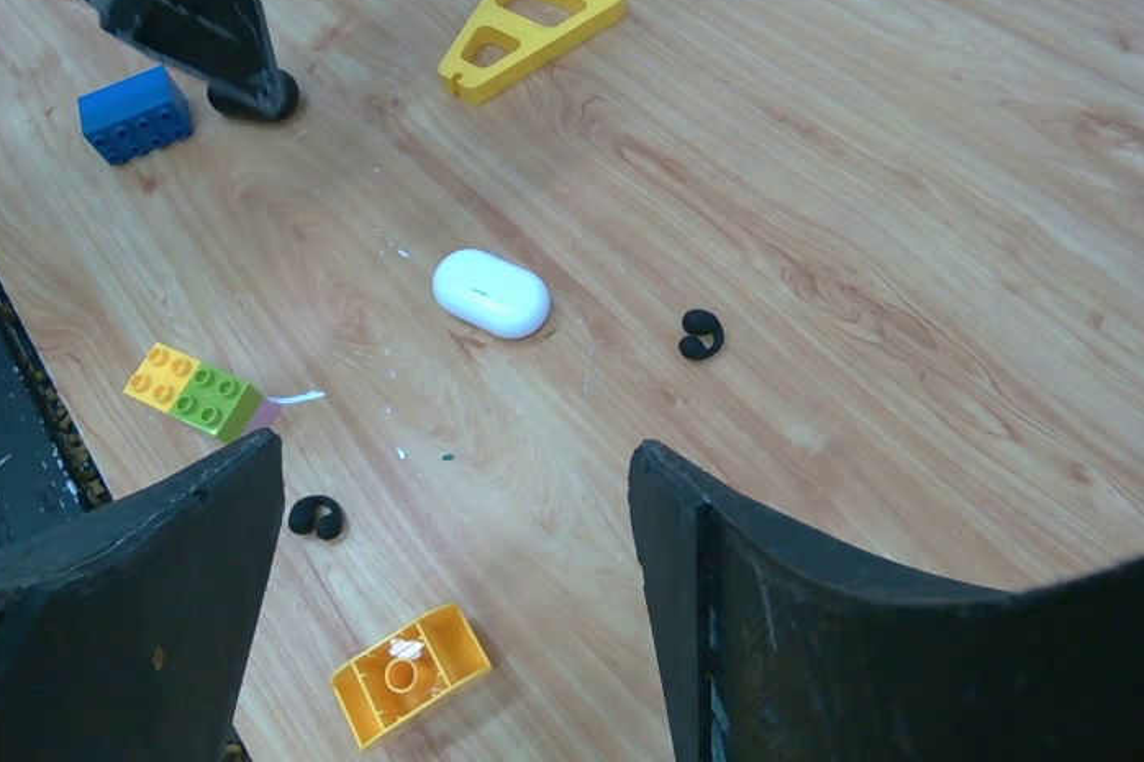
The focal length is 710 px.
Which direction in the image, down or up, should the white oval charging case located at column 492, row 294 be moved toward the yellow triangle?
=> up
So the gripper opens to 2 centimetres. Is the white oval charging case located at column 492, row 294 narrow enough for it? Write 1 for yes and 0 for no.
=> 0
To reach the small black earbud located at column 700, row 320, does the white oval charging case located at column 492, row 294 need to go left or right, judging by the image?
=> right
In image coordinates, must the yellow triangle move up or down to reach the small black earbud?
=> down
